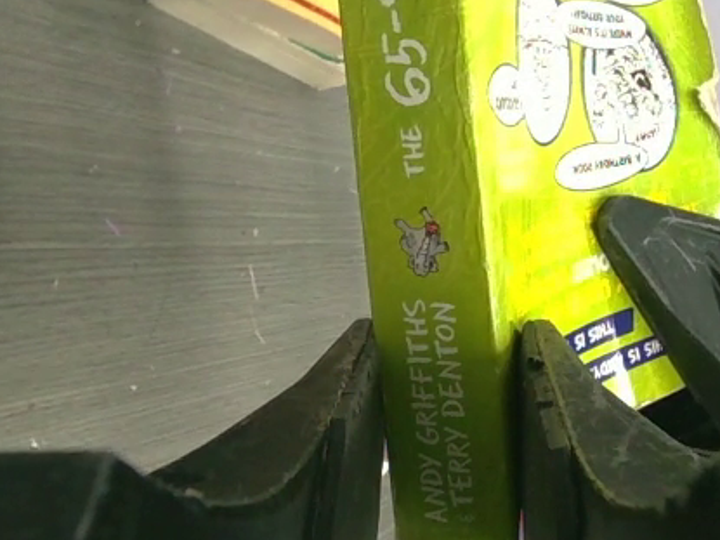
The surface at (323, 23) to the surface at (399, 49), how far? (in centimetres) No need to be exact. About 26 centimetres.
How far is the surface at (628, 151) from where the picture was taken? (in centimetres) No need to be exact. 18 centimetres from the camera.
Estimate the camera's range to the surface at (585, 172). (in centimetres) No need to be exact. Its depth is about 17 centimetres.
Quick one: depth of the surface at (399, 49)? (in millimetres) Approximately 118 millimetres.
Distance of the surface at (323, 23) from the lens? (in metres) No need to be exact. 0.36 metres or so.
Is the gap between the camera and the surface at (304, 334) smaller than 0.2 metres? No
